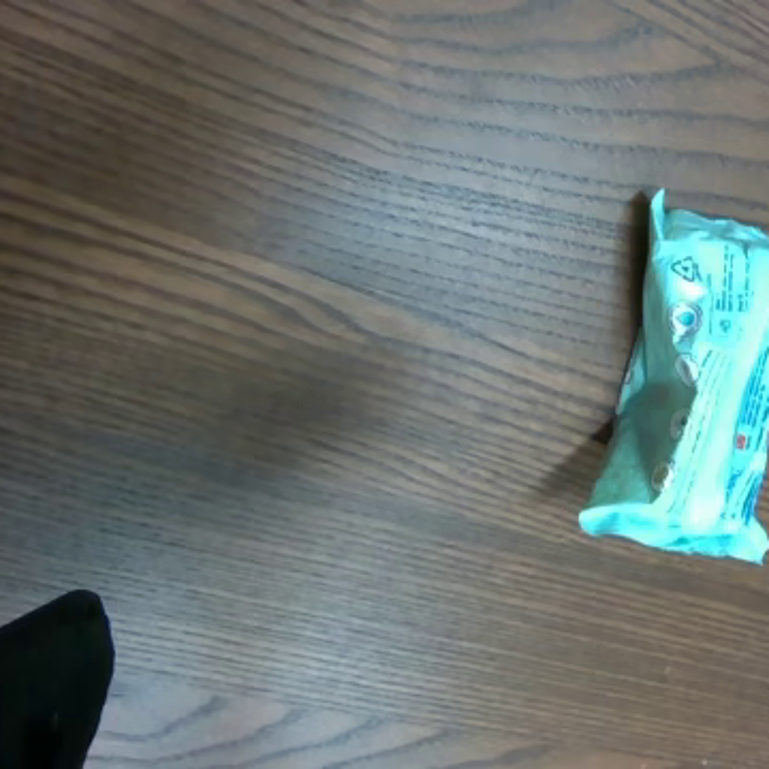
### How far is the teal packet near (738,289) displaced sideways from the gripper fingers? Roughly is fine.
10 cm right.

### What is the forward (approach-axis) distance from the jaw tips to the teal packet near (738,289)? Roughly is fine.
About 16 cm.

